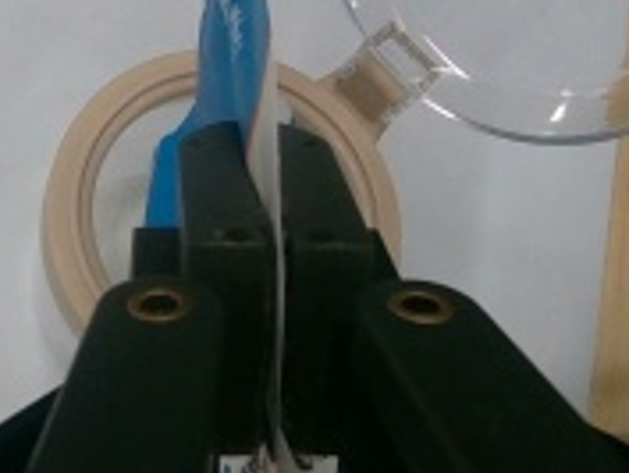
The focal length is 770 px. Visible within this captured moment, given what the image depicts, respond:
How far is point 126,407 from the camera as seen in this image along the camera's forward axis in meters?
0.063

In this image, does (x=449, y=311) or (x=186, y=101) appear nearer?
(x=449, y=311)

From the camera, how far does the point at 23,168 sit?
0.803 ft

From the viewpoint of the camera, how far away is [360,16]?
0.167m

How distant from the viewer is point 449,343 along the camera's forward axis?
7.5 centimetres

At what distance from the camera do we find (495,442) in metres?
0.063

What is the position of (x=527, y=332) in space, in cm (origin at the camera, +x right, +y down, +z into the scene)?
(7.6, 3.5, 29.9)

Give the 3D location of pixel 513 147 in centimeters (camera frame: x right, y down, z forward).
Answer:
(7.7, -3.5, 31.9)

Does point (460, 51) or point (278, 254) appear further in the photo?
point (460, 51)

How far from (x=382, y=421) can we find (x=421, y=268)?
0.217m

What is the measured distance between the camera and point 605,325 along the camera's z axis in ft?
1.025

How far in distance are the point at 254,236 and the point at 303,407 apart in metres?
0.021

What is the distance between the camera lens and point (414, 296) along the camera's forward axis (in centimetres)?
8.2

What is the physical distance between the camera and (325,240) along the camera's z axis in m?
0.091

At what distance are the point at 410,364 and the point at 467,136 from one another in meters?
0.250

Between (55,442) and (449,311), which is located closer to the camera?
(55,442)
